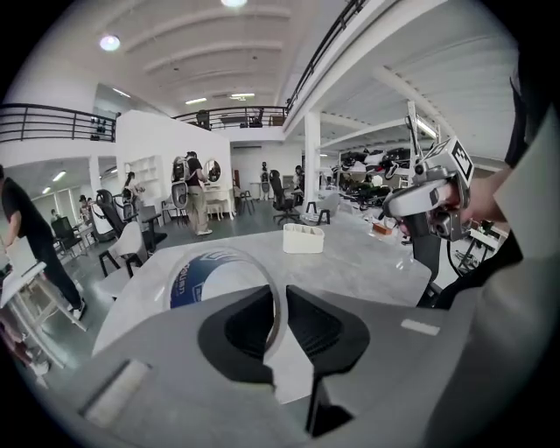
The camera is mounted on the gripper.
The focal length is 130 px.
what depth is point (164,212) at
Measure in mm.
3029
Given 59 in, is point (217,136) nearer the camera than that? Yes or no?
No.
